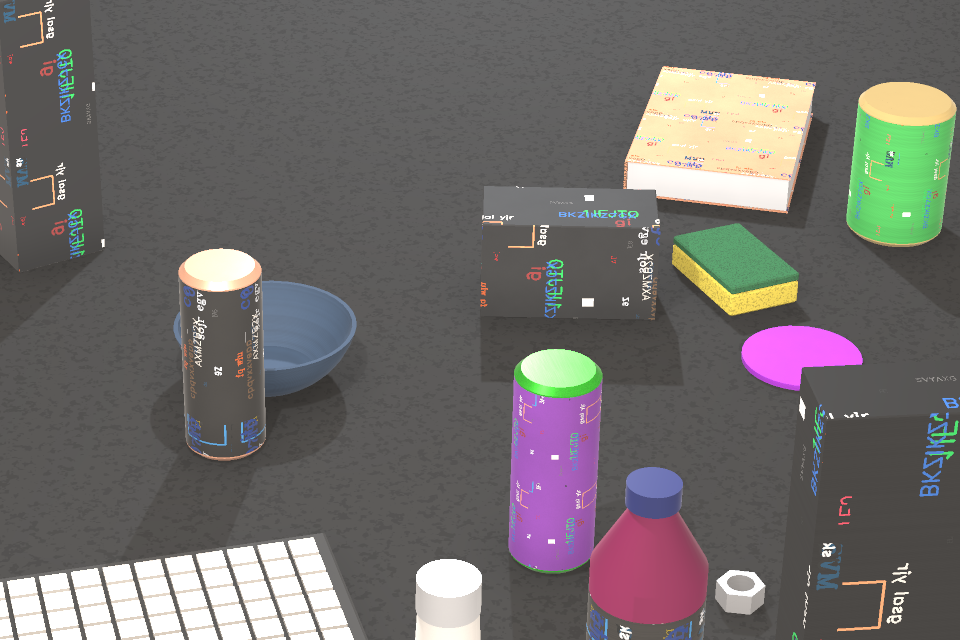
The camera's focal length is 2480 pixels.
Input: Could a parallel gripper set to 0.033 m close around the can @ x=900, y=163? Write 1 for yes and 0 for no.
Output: 0
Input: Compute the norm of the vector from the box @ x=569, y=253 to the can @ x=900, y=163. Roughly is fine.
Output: About 0.3 m.
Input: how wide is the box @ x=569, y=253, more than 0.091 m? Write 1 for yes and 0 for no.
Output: 1
